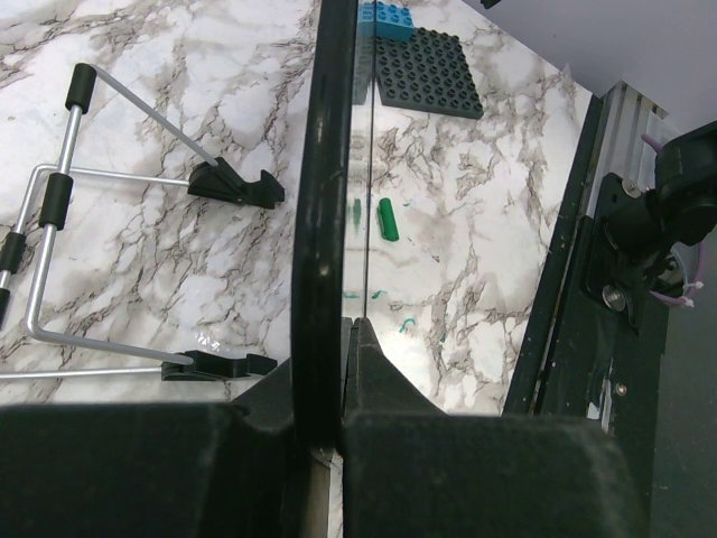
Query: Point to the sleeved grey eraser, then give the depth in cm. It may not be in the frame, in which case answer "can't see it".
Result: can't see it
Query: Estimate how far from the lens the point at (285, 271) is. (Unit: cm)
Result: That's 35.5 cm.
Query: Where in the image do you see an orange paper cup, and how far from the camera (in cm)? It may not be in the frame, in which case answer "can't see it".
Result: can't see it
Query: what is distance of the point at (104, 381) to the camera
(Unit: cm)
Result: It's about 28.0 cm away.
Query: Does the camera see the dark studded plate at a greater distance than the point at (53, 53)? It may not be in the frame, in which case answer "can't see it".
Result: yes
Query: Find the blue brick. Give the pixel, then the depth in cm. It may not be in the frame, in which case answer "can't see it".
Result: (381, 17), 48.4 cm
